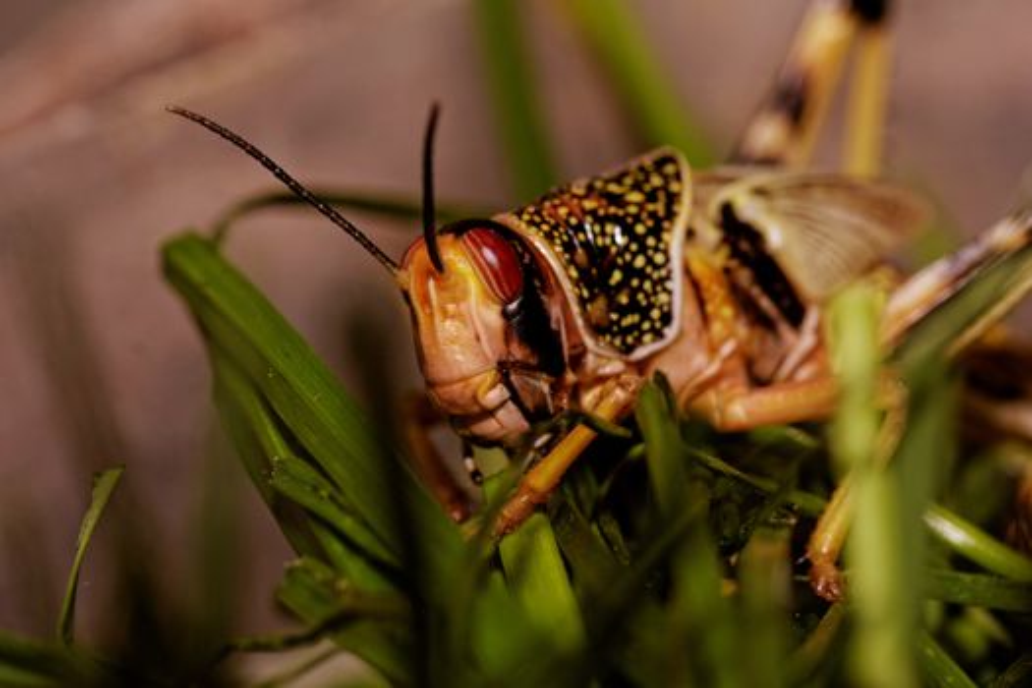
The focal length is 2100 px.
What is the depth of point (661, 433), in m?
0.08
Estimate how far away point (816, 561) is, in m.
0.09
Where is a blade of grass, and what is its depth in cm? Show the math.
Position in the image: (309, 403)
Edges: (172, 242), (447, 588)
Apparent size = sqrt((447 - 172)**2 + (588 - 242)**2) = 442 px
Physical size ~ 1.8 cm
Distance from the camera = focal length * physical size / apparent size = 2100 * 1.8 / 442 = 8.6 cm
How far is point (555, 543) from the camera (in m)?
0.08
